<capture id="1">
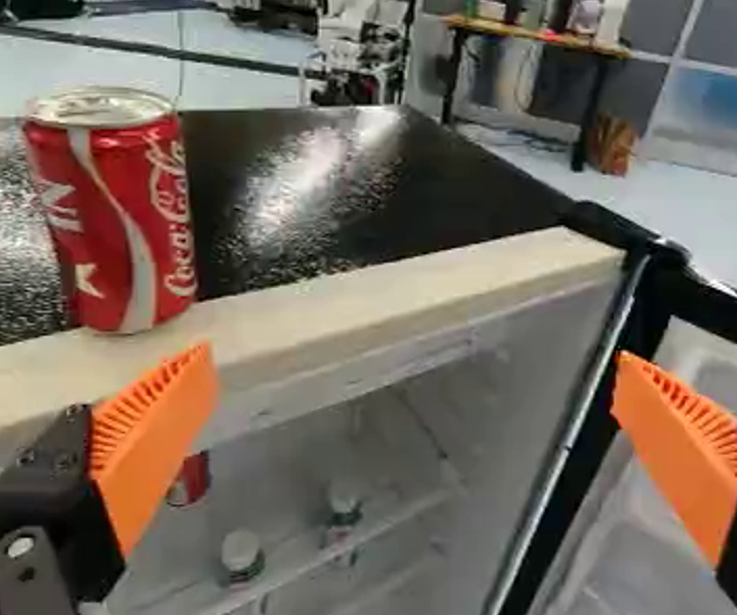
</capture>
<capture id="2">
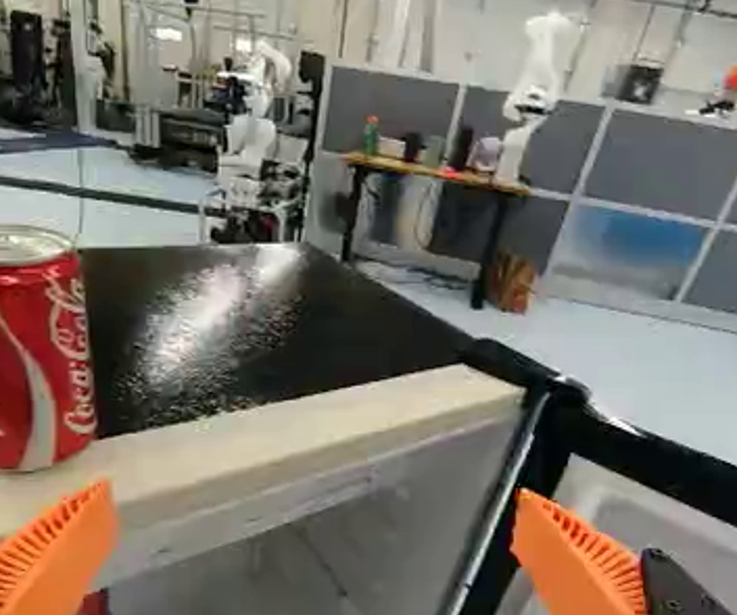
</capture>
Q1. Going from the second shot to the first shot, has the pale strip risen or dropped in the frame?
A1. risen

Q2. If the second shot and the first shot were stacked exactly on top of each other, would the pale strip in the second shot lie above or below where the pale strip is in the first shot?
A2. below

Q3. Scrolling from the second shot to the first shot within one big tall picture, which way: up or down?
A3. down

